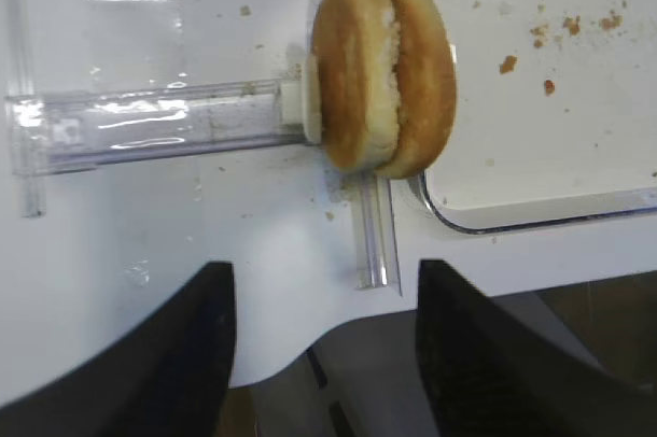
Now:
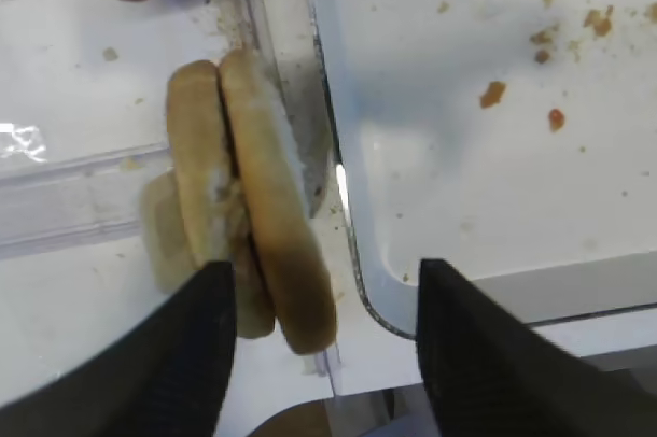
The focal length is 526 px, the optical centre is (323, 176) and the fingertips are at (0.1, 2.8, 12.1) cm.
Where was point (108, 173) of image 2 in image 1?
[229, 96]
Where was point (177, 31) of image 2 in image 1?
[295, 0]
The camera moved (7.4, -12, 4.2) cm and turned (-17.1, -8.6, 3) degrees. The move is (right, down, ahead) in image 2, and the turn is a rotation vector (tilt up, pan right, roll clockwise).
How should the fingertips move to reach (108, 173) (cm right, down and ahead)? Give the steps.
Match in image 1: (229, 96)
Lens distortion: small
With the camera's turn undone = (229, 96) rotated by (17.1, 8.6, -3) degrees = (296, -71)
Shift in y = -71 - 173 = -244 px
Pixels from centre = -71 - 176 = -247 px
Depth = (focal length × move down - pixels from centre × move ahead) / shift = (526 × (-12) - (-247) × 4.2) / (-244) = (-6312 - (-1037.4)) / (-244) = -5274.6 / (-244) = 21.6 cm
Right of the camera = (x - centre x) × depth / focal length = (108 - 323) × 21.6 / 526 = -8.8 cm
Down from the camera = (y - centre y) × depth / focal length = (173 - 176) × 21.6 / 526 = -0.1 cm
Offset = (right, down, depth) - fingertips = (-8.8, -0.1, 21.6) - (0.1, 2.8, 12.1) = (-8.9, -2.9, 9.5) cm
Between the fingers? no
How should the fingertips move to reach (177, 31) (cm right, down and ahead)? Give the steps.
Match in image 1: (295, 0)
Lens distortion: small
With the camera's turn undone = (295, 0) rotated by (17.1, 8.6, -3) degrees = (361, -201)
Shift in y = -201 - 31 = -232 px
Pixels from centre = -201 - 176 = -377 px
Depth = (focal length × move down - pixels from centre × move ahead) / shift = (526 × (-12) - (-377) × 4.2) / (-232) = (-6312 - (-1583.4)) / (-232) = -4728.6 / (-232) = 20.4 cm
Right of the camera = (x - centre x) × depth / focal length = (177 - 323) × 20.4 / 526 = -5.7 cm
Down from the camera = (y - centre y) × depth / focal length = (31 - 176) × 20.4 / 526 = -5.6 cm
Offset = (right, down, depth) - fingertips = (-5.7, -5.6, 20.4) - (0.1, 2.8, 12.1) = (-5.8, -8.4, 8.3) cm
Between the fingers? no
